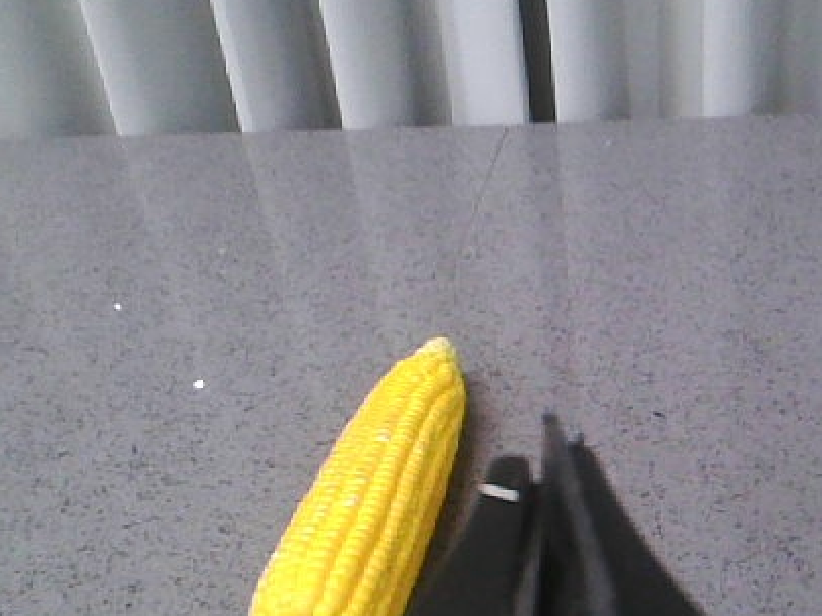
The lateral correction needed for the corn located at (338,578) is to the left.
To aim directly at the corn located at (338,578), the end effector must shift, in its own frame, down.
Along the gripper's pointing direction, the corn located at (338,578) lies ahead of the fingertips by 17.0 centimeters.
